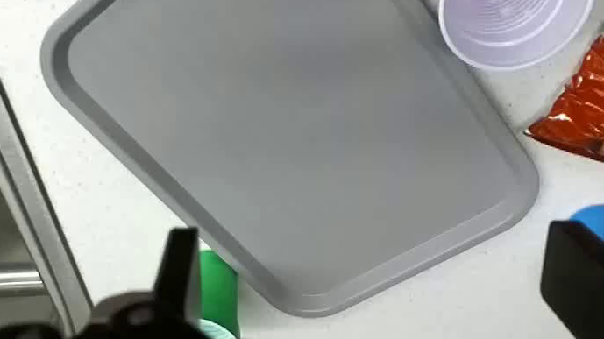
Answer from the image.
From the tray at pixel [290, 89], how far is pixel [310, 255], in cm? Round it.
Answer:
Best guess: 19 cm.
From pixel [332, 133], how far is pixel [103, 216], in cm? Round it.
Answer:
Best guess: 26 cm.
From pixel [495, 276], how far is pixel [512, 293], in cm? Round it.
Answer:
Best guess: 3 cm.
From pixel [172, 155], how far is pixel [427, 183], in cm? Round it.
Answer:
Best guess: 25 cm.
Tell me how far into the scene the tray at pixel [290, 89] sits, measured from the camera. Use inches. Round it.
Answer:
Estimated at 23 in.
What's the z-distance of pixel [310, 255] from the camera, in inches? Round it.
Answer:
I'd estimate 27 in.
